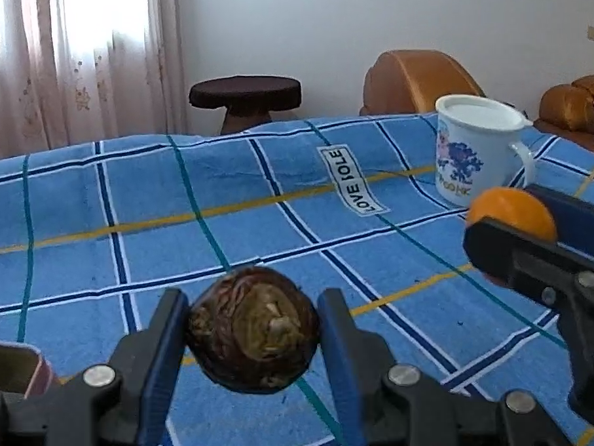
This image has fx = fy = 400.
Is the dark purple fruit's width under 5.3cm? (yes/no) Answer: yes
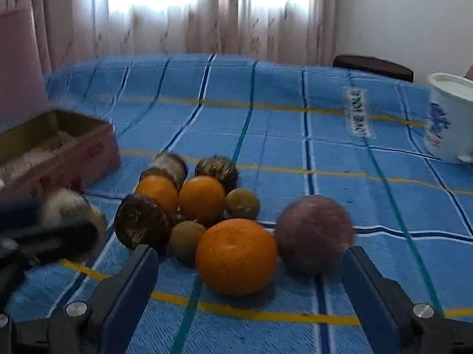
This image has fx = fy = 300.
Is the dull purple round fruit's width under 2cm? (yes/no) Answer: no
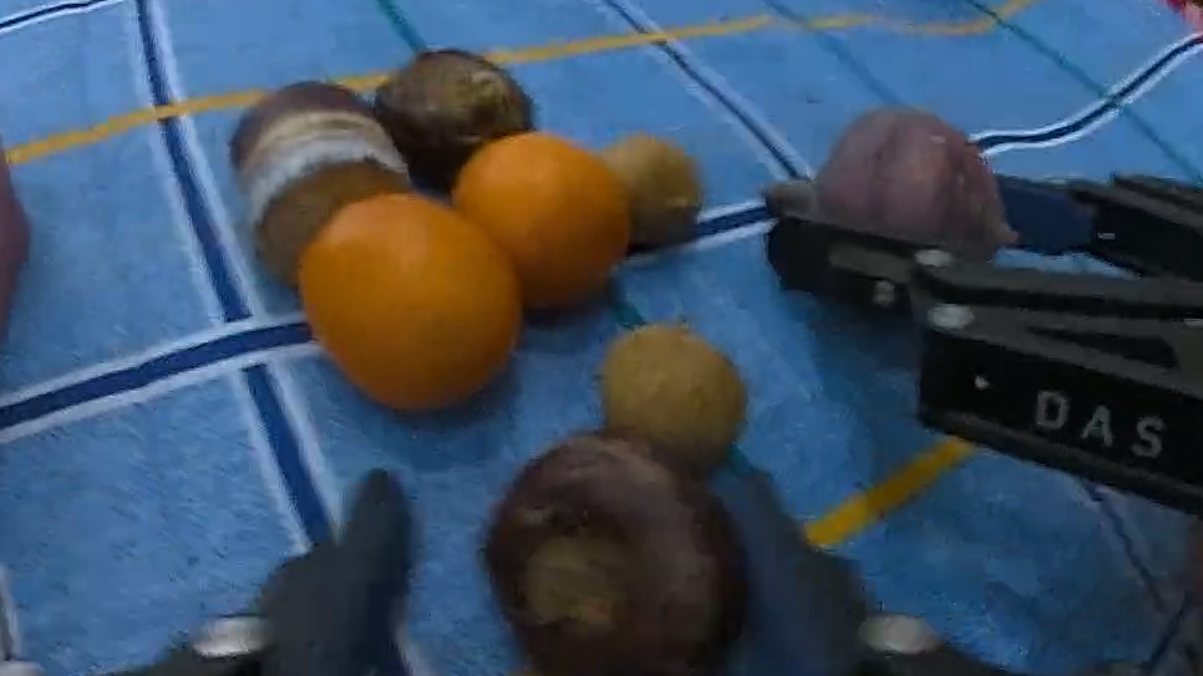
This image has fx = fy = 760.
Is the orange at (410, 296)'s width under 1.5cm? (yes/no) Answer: no
